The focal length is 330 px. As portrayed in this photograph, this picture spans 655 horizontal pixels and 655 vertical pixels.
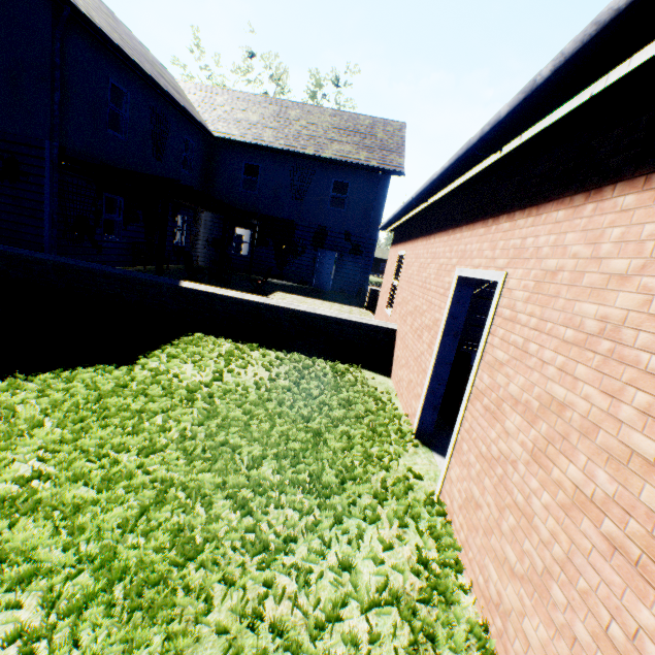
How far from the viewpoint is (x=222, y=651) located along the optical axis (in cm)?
163

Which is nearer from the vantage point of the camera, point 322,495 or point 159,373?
point 322,495

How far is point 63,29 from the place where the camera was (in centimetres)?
868

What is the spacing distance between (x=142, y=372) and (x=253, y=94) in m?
23.9

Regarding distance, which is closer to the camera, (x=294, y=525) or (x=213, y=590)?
(x=213, y=590)

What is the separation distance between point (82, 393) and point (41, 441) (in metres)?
0.88

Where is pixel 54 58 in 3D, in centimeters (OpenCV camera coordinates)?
(-713, -702, 860)

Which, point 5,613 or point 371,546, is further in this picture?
point 371,546

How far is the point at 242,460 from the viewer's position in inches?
121

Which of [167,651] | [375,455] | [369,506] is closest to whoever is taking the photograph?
[167,651]

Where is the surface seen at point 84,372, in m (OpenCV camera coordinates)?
(-3.06, 0.57, 4.15)

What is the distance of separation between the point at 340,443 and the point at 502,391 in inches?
71.9

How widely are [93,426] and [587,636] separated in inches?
148

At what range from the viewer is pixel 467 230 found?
3.85 meters

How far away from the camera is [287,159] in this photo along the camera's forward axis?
18003 mm

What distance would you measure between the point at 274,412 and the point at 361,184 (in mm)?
16709

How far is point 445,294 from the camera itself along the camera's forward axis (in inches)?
166

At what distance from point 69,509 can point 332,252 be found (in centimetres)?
1715

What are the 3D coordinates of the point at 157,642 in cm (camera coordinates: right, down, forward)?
(-85, 158, 166)

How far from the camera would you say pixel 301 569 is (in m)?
2.09

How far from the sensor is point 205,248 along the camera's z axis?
19219mm

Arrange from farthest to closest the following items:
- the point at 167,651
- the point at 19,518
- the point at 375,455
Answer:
the point at 375,455
the point at 19,518
the point at 167,651

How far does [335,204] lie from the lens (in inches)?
1139
